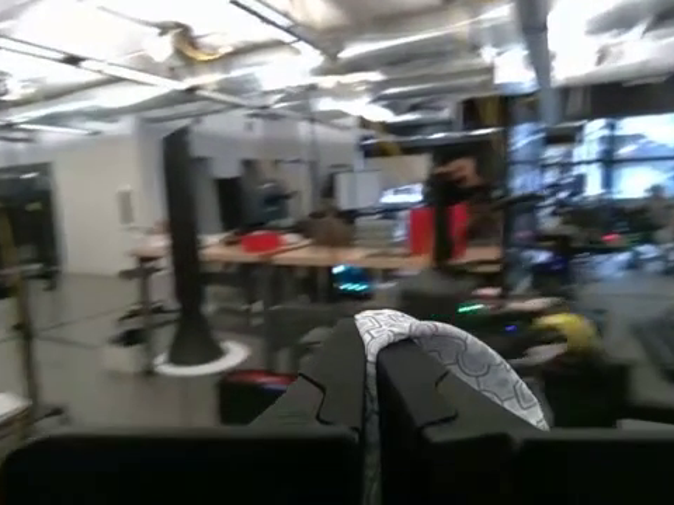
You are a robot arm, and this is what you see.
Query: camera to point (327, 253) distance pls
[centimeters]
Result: Roughly 295.5 cm.
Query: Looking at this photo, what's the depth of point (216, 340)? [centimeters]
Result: Roughly 207.7 cm.
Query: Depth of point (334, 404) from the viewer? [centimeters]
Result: Roughly 6.2 cm.
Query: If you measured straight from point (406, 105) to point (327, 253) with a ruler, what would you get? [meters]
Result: Roughly 2.875 m.
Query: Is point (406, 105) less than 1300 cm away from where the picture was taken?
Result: Yes.
